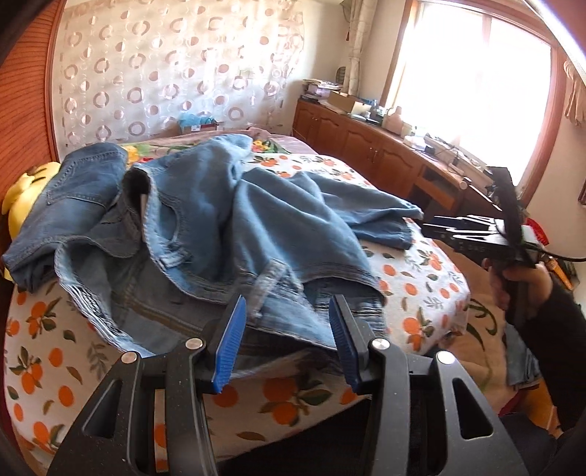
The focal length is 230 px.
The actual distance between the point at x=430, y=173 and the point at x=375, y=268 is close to 125.3 centimetres.
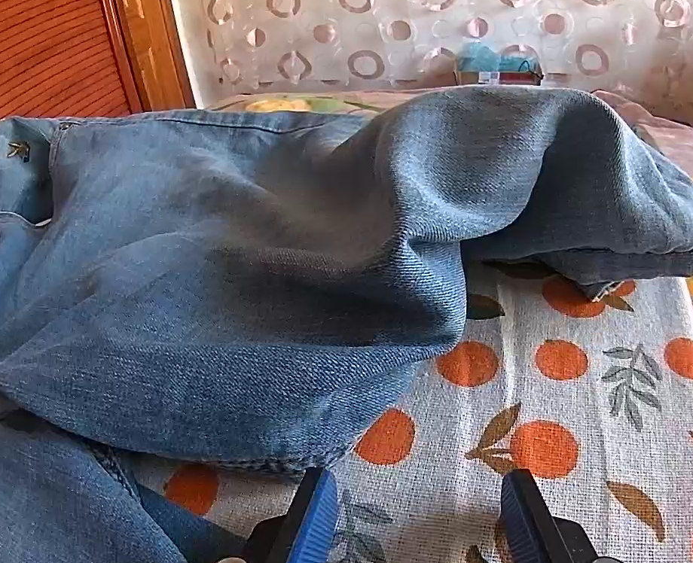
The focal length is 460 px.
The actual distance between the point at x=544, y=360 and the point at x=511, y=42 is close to 184.3 centimetres.
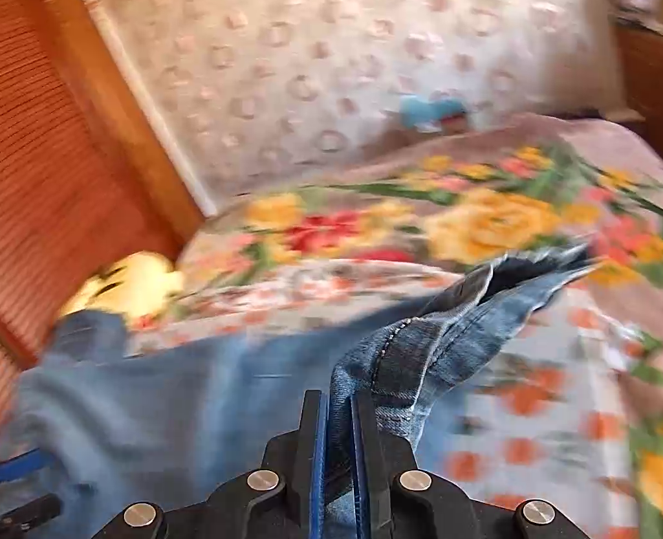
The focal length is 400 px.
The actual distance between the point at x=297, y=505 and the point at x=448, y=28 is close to 194.9 centimetres.
